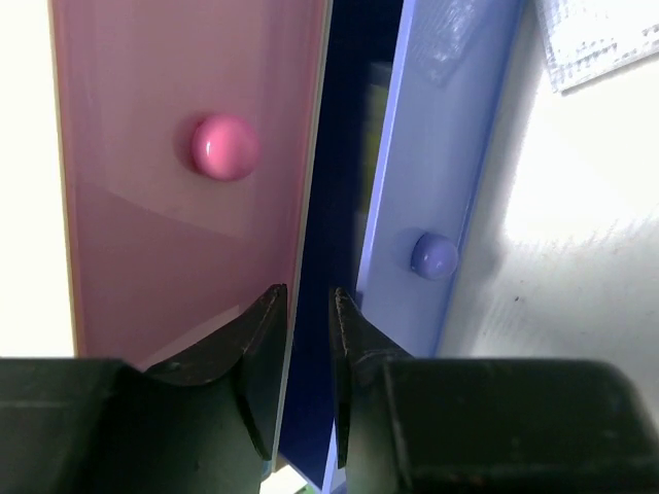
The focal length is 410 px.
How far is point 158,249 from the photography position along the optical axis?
4.56 inches

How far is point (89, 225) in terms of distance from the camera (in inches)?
3.94

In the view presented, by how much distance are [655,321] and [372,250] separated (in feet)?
0.354

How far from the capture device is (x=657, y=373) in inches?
5.82

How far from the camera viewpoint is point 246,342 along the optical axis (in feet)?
0.301

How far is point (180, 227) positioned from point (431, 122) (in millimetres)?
91

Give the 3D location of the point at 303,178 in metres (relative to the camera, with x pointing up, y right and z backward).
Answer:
(0.027, -0.007, -0.149)

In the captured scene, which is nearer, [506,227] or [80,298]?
[80,298]

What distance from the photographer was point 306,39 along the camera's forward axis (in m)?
0.131

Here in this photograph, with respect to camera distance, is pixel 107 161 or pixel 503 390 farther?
pixel 107 161

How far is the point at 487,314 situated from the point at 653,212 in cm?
7.6

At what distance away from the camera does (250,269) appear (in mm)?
145

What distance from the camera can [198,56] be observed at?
107 millimetres

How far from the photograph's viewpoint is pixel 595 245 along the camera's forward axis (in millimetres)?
156

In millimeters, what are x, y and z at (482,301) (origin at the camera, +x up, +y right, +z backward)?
(-24, 76, -191)

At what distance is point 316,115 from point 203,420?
0.113 meters

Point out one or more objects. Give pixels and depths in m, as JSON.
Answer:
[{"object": "pink drawer", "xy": [176, 206], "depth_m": 0.116}]

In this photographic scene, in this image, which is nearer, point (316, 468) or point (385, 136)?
point (385, 136)
